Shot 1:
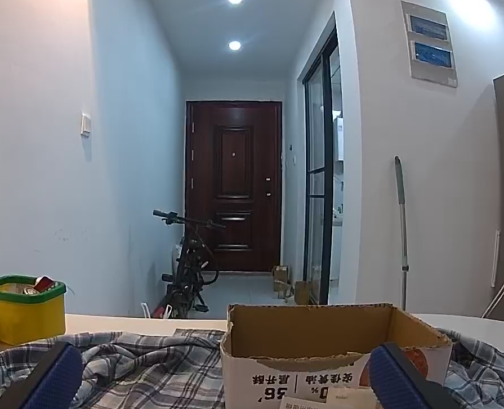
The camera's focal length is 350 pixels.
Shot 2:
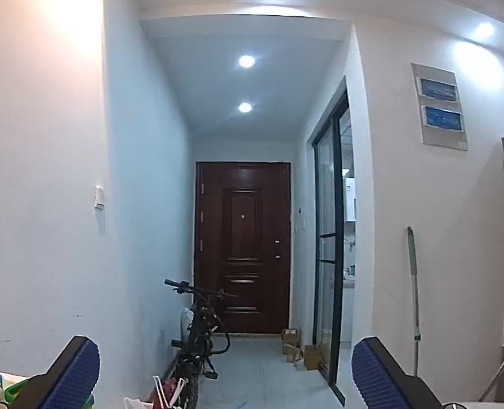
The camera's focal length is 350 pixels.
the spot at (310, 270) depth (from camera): 3428 mm
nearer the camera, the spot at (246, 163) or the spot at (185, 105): the spot at (185, 105)
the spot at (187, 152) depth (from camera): 3666 mm
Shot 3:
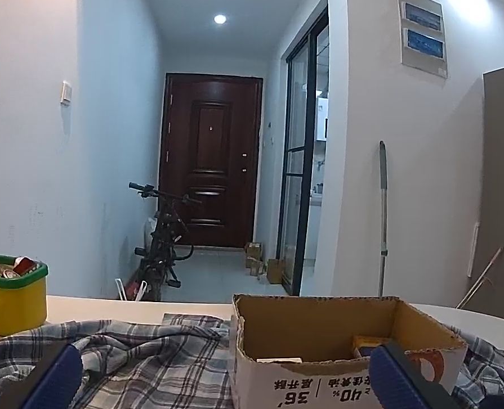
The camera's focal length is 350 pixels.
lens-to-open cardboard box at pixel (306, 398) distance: 237 mm
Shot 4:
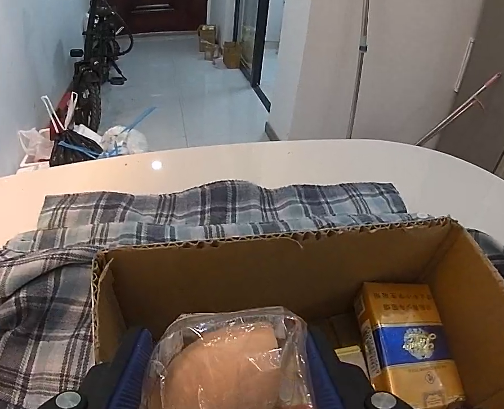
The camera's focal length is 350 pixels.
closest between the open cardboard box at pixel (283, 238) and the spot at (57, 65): the open cardboard box at pixel (283, 238)
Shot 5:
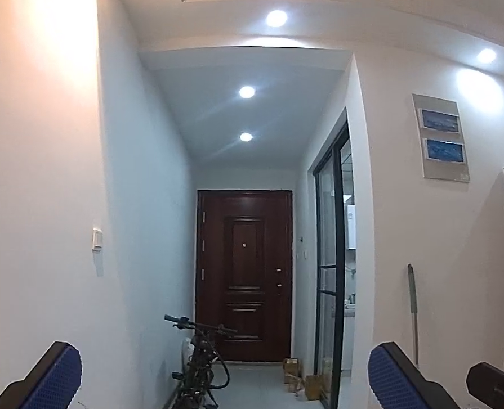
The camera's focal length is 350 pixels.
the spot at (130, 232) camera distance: 1796 mm
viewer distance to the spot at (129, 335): 1701 mm
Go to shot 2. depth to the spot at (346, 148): 2662 mm
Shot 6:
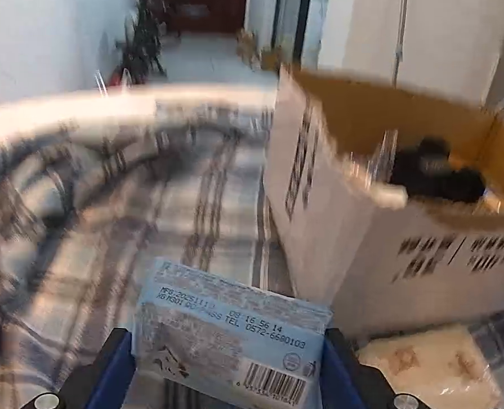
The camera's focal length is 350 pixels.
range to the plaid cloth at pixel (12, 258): 157 mm
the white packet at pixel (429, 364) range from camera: 132 mm
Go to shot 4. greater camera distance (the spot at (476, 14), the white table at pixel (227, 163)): the spot at (476, 14)
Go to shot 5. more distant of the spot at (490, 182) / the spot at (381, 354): the spot at (490, 182)
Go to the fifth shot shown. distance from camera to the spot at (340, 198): 2680 mm
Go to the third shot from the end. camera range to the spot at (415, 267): 206 mm
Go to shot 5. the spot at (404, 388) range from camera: 84 mm
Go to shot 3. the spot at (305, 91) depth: 2724 mm
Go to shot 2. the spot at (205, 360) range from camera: 2430 mm
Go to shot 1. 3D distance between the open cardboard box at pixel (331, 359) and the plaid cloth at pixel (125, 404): 217 mm
